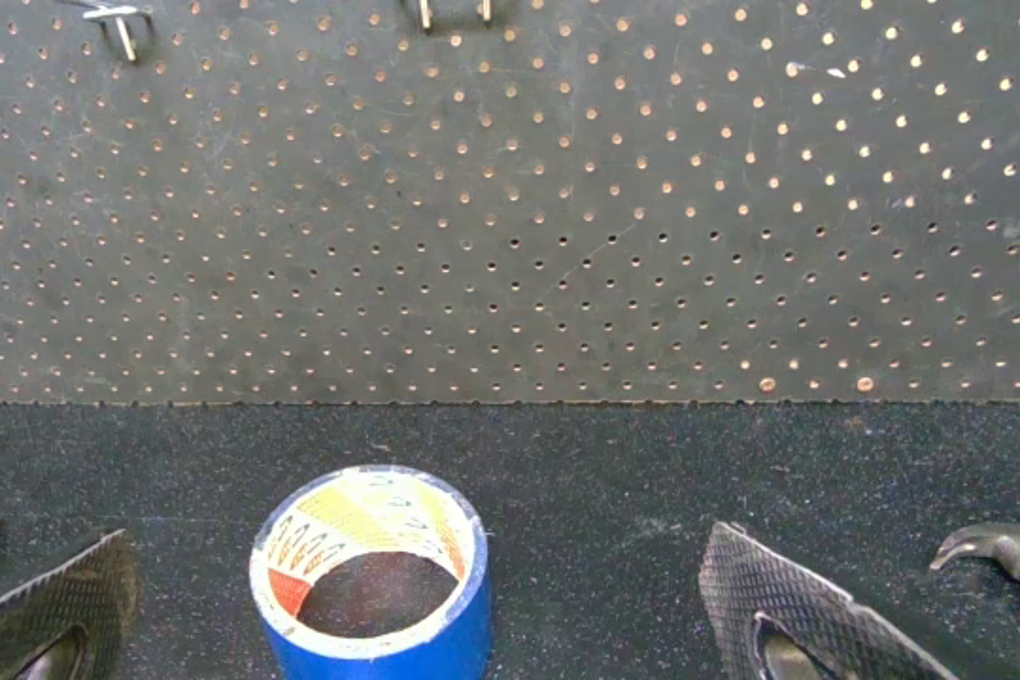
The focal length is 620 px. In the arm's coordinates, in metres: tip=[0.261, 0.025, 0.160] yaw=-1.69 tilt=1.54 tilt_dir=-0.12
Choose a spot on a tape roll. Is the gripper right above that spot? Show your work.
Tape roll: at (369, 571)
Going straight down, the gripper lands: below the picture
Error right in the picture ~ -0.039 m
Error up in the picture ~ 0.122 m
Picture right, in the arm's axes = (cos(yaw), sin(yaw)) = (cos(-1.69), sin(-1.69)) = (-0.119, -0.993)
Picture up, in the arm's axes = (-sin(yaw), cos(yaw)) = (0.993, -0.119)
Move = error right * picture right + error up * picture up = -0.039 * (-0.119, -0.993) + 0.122 * (0.993, -0.119) = (0.126, 0.024) m
New position = tip + move = (0.261, 0.025) + (0.126, 0.024) = (0.387, 0.049) m
Length of the move = sqrt(0.126**2 + 0.024**2) = 0.128 m
Lined up (within 0.02 m)? 0.128 >= 0.02, so no
